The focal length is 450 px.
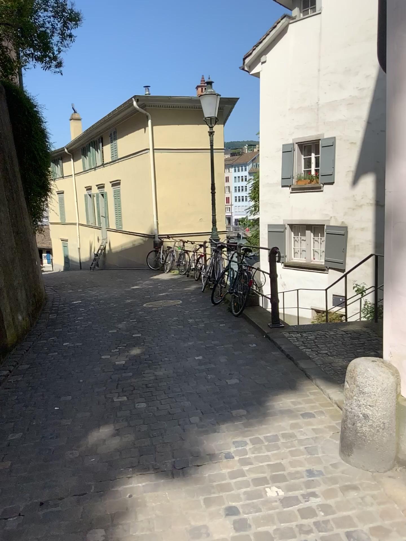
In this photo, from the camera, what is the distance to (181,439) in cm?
283

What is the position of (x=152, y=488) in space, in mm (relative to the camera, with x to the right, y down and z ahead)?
(-268, 1139, 2346)

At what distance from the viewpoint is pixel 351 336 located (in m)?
4.55

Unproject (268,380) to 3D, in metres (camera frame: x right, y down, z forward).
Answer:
(0.53, 0.92, 3.73)

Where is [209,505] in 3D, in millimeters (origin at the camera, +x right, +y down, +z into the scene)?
(26, 1132, 2164)

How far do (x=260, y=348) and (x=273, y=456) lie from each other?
7.02ft

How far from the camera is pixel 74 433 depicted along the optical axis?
305 centimetres

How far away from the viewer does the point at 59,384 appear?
405 centimetres

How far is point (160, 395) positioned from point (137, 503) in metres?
1.38

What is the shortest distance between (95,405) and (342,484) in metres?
1.96

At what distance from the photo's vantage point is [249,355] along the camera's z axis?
4.48 metres

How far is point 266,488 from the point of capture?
227cm

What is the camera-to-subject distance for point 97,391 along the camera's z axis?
3811 mm

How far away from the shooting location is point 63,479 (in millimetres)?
2500

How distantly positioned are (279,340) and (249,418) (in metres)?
1.88

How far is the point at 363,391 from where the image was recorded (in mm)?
2332
